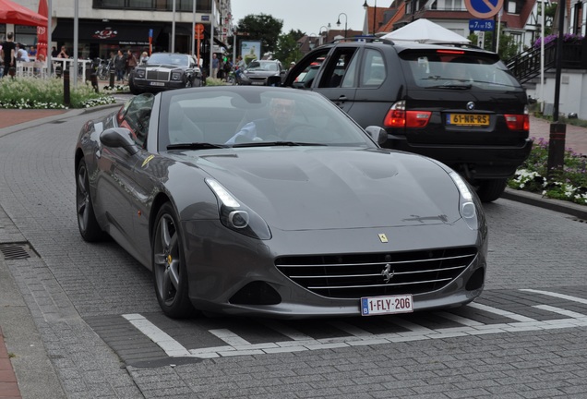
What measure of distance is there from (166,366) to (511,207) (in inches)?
309

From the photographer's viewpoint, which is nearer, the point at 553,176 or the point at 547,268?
the point at 547,268

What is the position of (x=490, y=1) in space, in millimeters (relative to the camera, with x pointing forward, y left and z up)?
(16188, -3149, 3164)

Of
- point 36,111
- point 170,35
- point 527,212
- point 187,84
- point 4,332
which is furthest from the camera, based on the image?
point 170,35

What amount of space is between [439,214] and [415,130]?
192 inches

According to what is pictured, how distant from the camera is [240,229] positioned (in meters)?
5.29

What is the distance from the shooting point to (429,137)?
414 inches

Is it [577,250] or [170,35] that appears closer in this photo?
[577,250]

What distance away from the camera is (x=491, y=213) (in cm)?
1108

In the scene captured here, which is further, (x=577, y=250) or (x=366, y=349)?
(x=577, y=250)

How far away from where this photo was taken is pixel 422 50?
10898 mm

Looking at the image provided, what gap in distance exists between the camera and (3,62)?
36.1m

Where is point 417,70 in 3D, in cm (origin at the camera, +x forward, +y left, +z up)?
(1076, -132, 137)

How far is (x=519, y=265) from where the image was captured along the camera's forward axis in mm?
7934

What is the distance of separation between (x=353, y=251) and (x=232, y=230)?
0.65 m

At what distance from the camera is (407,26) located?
2677 centimetres

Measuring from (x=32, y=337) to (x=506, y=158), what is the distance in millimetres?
6799

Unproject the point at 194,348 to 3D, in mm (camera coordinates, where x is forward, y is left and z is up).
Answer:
(5055, 495, -744)

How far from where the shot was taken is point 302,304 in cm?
524

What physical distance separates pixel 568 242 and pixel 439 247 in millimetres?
4271

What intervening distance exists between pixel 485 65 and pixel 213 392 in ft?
24.7

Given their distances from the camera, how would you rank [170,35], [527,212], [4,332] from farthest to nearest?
[170,35], [527,212], [4,332]

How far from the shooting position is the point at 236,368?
15.5ft
